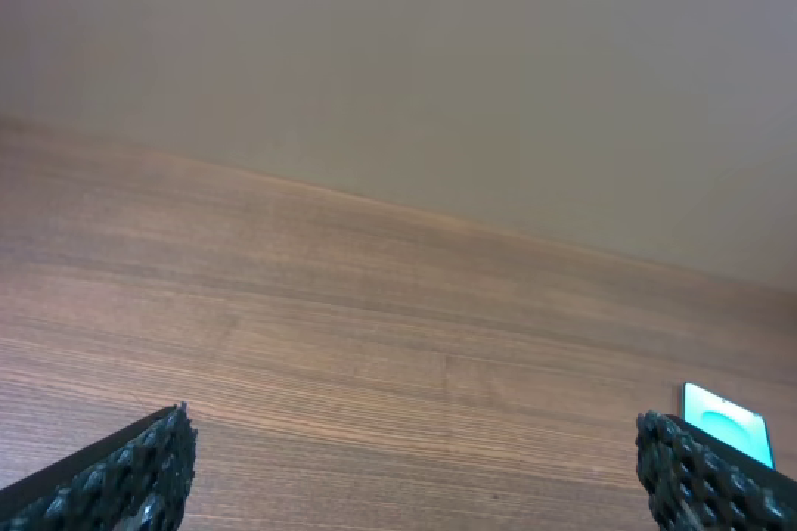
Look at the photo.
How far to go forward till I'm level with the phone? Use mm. 232 mm
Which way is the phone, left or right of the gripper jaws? right
